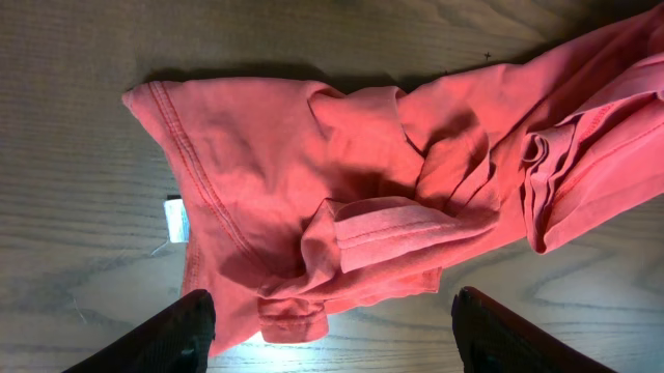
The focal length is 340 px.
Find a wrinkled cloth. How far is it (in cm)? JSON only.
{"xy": [354, 190], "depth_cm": 23.3}
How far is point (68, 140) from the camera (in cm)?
21.0
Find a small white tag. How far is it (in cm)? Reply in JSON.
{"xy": [173, 206], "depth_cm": 23.3}
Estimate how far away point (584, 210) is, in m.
0.281
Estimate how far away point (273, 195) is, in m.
0.214
